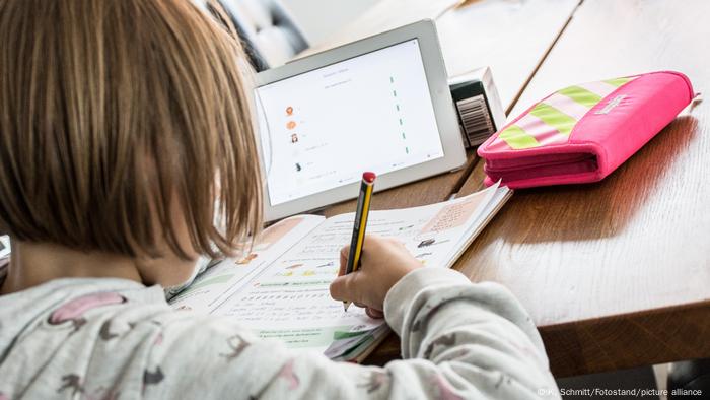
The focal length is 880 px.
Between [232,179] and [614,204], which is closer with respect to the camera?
[232,179]

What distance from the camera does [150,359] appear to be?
0.54m

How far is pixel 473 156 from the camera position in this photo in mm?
1159

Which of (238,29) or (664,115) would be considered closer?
(664,115)

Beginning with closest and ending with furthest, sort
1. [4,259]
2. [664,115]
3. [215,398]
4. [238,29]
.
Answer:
1. [215,398]
2. [4,259]
3. [664,115]
4. [238,29]

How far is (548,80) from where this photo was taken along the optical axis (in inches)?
54.2

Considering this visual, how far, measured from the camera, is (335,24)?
4516mm

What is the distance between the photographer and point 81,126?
0.58 m

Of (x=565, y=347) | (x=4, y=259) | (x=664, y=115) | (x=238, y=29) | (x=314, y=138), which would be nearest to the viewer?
(x=565, y=347)

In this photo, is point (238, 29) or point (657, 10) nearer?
point (657, 10)

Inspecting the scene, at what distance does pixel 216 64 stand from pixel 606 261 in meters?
0.35

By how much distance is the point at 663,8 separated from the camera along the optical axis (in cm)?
163

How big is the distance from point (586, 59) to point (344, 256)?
0.76 meters

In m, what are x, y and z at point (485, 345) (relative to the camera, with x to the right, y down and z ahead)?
(0.09, 0.10, 0.60)

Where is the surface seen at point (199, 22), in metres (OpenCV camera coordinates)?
(-0.12, -0.13, 0.65)

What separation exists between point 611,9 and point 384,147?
2.88 feet

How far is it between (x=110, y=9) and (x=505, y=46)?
4.16 feet

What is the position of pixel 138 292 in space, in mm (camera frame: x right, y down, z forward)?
(-157, 67, 635)

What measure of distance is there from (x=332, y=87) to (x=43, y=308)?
0.66 meters

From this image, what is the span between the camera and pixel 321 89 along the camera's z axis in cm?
118

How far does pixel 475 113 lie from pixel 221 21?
1.48ft

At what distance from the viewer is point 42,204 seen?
1.99ft

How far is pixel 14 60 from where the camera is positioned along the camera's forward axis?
599 millimetres
